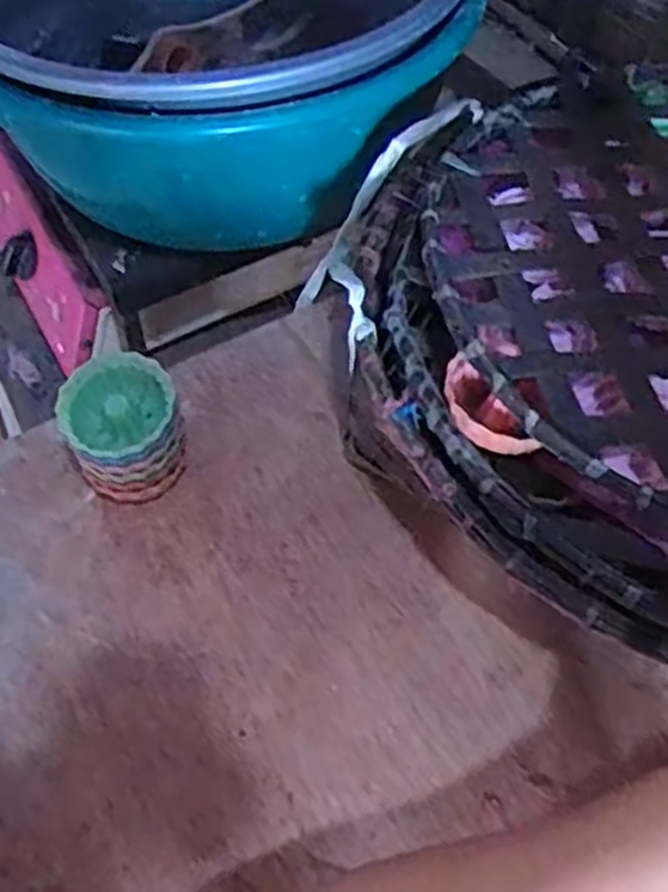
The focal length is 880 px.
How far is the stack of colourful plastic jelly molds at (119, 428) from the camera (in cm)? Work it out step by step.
Edges: (119, 351), (120, 503)
Real size ≈ 8.6 cm
Apparent size = √((120 − 119)² + (503 − 351)²) = 152 px
Depth = focal length × real size / apparent size = 880 × 8.6 / 152 = 49.8 cm
